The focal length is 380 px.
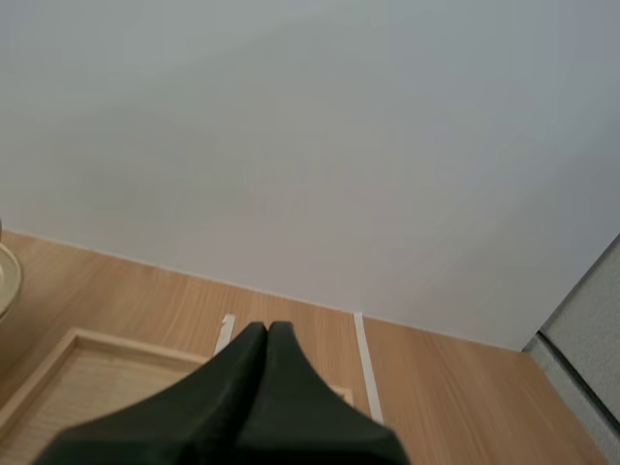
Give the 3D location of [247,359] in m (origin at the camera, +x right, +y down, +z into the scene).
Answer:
(-0.015, 0.029, 0.087)

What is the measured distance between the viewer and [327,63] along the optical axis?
13.80 inches

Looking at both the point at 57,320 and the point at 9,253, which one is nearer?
the point at 9,253

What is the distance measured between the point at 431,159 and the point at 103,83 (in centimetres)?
33.9

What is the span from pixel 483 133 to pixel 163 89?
1.063ft

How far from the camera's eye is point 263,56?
34.9cm

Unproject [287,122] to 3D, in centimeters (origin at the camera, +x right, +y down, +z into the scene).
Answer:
(-2.5, -11.5, 37.9)

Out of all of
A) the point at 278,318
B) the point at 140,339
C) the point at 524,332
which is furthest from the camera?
the point at 524,332

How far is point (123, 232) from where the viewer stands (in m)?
0.449

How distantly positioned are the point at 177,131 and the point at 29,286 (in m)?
0.221

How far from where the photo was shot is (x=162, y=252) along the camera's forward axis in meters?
0.463

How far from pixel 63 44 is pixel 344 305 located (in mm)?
417

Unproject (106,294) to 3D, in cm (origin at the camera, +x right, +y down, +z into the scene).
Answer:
(-22.4, 6.3, 40.5)

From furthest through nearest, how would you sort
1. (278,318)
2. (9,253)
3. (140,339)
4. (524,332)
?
(524,332)
(278,318)
(140,339)
(9,253)

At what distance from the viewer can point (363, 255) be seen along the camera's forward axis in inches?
18.13

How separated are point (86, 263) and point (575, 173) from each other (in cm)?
56.0

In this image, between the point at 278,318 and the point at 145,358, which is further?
the point at 278,318

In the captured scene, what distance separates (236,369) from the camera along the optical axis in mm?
81

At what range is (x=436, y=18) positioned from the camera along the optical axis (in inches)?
13.00

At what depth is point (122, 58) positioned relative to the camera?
0.352m

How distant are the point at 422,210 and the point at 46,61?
0.410m

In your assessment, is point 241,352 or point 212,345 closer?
point 241,352

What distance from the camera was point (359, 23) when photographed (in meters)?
0.333
